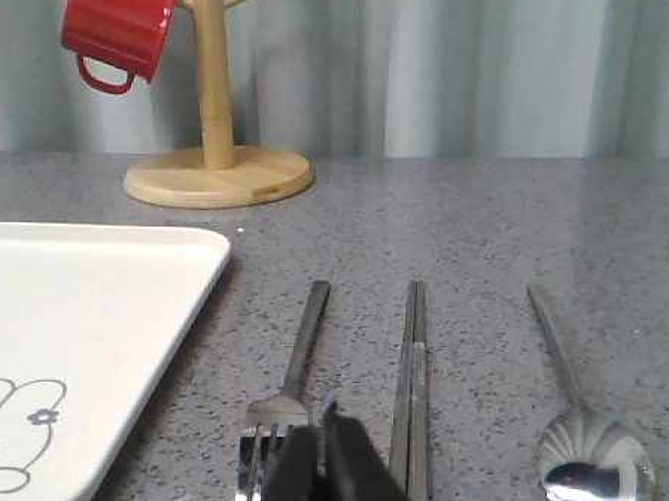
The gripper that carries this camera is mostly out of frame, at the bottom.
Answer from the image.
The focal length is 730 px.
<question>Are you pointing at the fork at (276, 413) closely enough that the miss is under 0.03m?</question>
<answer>No</answer>
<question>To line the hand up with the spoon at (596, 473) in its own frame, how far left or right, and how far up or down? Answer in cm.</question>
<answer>9.2cm right, 7.8cm down</answer>
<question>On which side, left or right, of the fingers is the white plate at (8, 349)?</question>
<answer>Left</answer>
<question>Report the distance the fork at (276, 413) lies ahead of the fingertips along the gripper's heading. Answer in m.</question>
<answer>0.134m</answer>
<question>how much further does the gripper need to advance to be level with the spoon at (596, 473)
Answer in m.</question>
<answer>0.112m</answer>
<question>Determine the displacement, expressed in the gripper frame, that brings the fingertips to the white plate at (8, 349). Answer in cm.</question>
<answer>14.5cm left, 8.0cm down, 20.8cm forward</answer>
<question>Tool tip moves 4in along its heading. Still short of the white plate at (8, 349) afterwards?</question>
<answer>Yes</answer>
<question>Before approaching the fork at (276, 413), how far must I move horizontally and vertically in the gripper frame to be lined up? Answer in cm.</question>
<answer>1.7cm left, 6.9cm down</answer>
